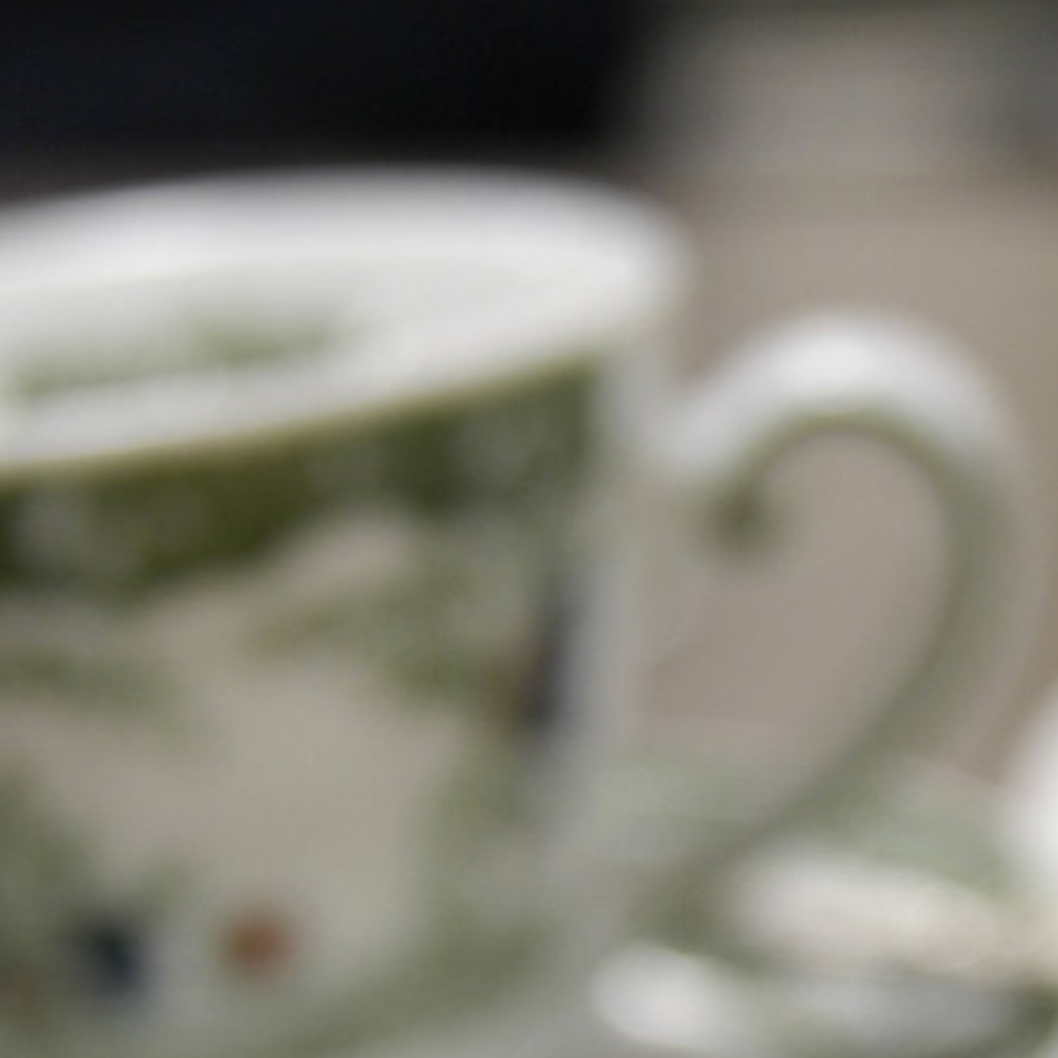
Side to side, the width of the teacup handle @ (935,450) is about 0.027 metres.
